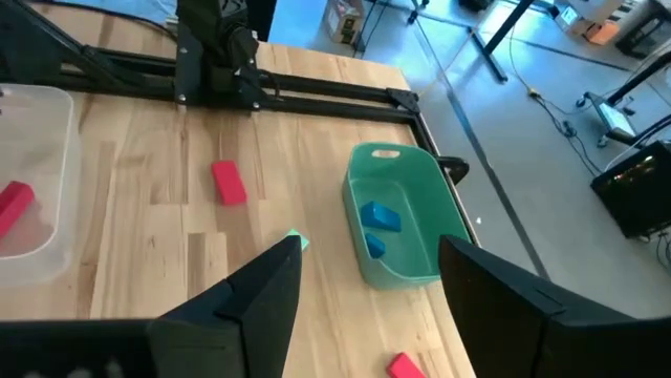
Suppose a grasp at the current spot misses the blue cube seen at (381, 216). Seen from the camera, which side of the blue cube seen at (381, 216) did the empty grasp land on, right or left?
left

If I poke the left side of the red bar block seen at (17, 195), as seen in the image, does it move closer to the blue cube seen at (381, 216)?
yes

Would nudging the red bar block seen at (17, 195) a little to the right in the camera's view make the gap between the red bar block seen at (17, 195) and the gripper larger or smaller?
smaller

